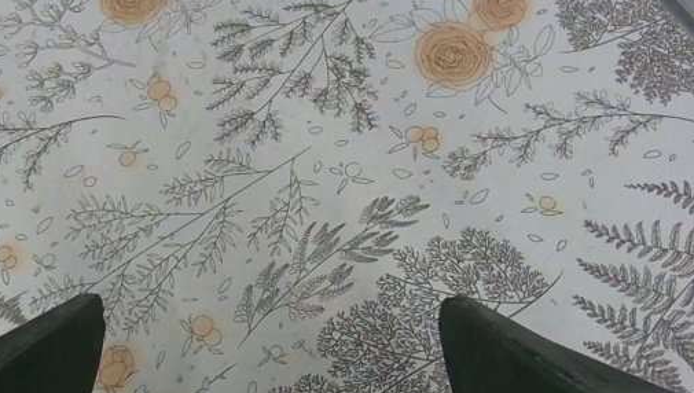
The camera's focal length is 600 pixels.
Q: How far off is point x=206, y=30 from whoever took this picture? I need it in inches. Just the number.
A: 13.0
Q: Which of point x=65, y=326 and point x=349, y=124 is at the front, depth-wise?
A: point x=65, y=326
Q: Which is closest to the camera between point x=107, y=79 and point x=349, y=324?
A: point x=349, y=324
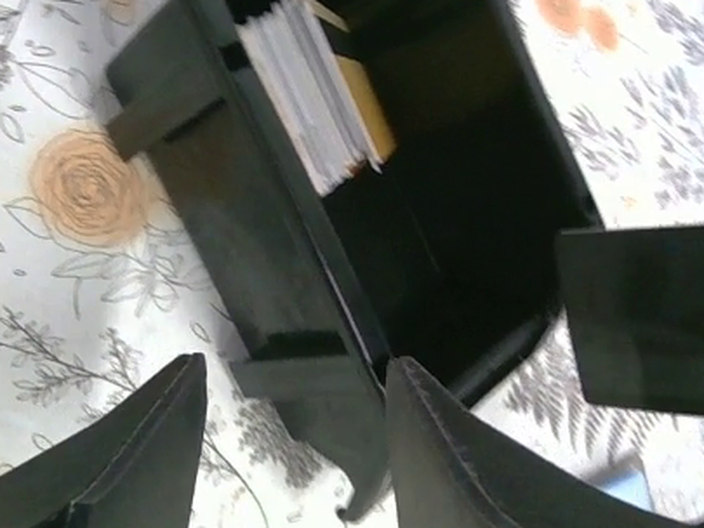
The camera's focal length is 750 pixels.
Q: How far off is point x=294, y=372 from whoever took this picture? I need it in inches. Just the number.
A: 9.1
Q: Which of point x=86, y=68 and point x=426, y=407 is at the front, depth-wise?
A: point x=426, y=407
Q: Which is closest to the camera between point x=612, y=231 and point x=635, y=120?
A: point x=612, y=231
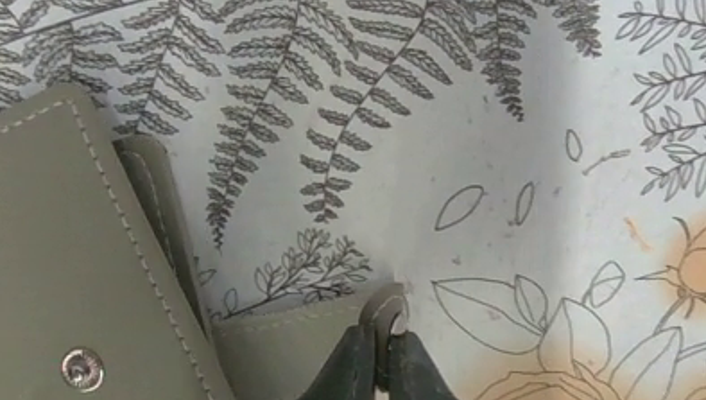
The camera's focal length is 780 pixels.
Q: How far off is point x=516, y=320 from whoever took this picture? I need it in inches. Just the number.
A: 6.3
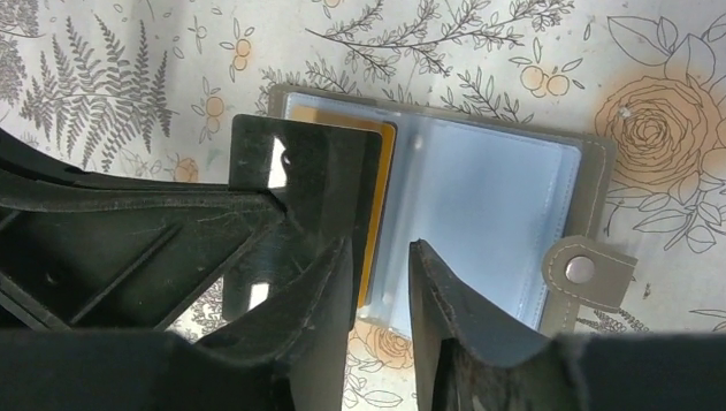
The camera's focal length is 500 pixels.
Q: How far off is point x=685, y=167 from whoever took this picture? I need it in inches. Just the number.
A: 6.7
